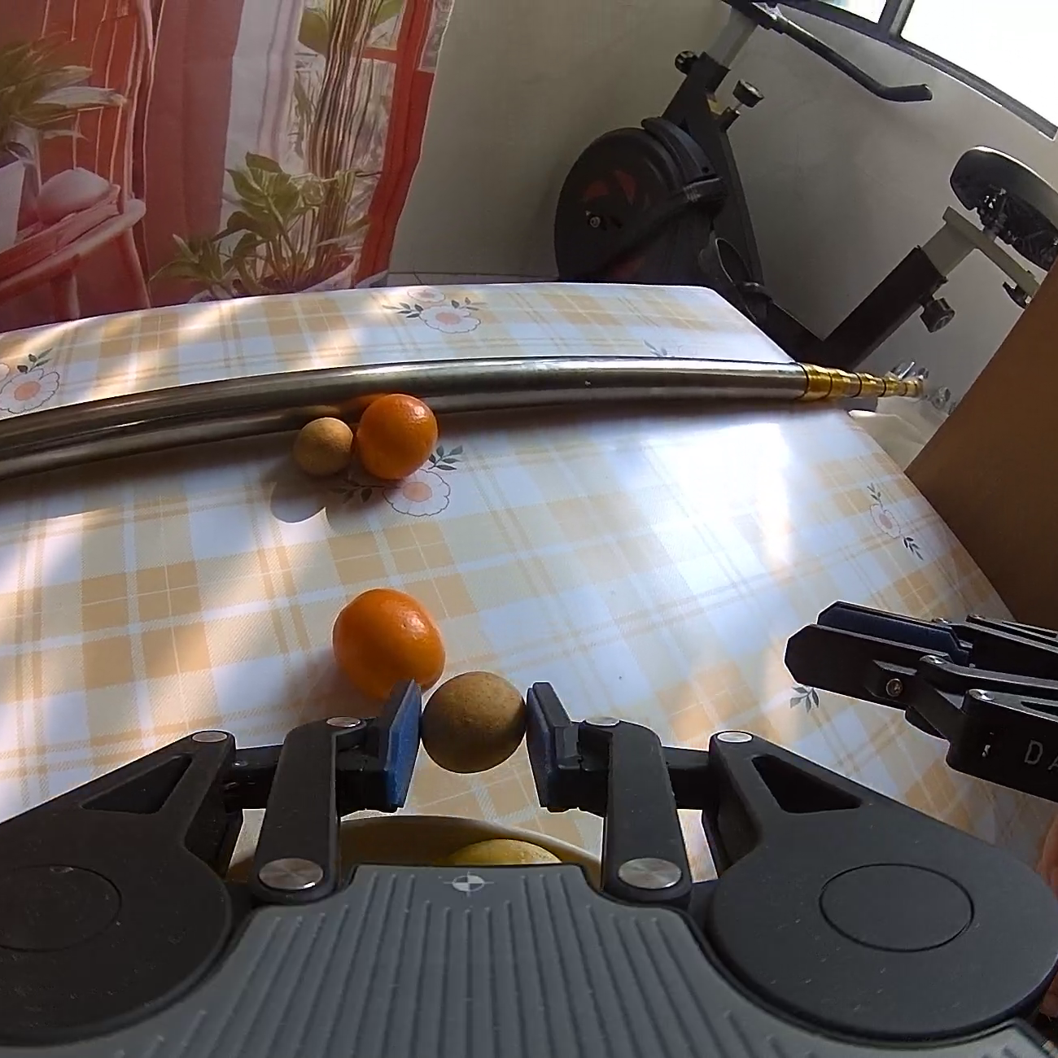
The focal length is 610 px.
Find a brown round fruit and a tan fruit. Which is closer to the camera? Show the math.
Brown round fruit: at (474, 718), depth ≈ 12.9 cm
Tan fruit: at (325, 442), depth ≈ 24.8 cm
Comparison: 12.9 < 24.8
Closer: brown round fruit
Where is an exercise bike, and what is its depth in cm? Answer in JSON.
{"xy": [650, 203], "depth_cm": 98.0}
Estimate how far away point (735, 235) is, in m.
0.87
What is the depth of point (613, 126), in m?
1.15
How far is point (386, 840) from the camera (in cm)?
14.9
